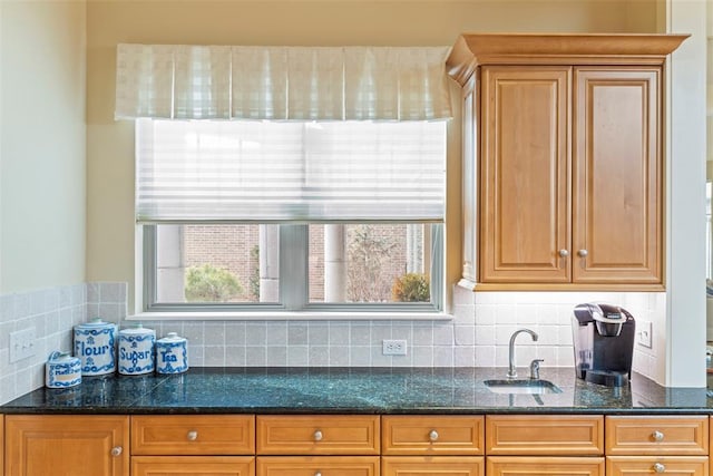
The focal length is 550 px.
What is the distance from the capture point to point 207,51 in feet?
8.66

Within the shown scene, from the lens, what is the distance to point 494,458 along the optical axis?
210cm

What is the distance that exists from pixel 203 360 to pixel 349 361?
72cm

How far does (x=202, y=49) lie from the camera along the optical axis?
8.66 ft

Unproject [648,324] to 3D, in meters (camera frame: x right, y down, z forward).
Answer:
(1.33, 0.39, 2.51)

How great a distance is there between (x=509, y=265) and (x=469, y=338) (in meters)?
0.53

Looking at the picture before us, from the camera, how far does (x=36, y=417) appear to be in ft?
6.82

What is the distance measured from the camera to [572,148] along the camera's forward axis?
7.73 feet

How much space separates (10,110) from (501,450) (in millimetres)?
2279

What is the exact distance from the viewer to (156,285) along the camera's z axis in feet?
9.27

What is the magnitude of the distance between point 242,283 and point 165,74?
1089 mm

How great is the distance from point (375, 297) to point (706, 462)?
1546 mm

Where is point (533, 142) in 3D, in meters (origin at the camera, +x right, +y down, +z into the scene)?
(0.75, -0.41, 2.36)

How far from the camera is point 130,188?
8.86 feet

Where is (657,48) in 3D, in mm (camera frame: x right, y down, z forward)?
(1263, -794, 2314)

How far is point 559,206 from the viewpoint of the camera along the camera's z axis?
2.36m

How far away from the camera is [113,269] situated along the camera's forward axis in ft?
8.89

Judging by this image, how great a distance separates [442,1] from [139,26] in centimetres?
149
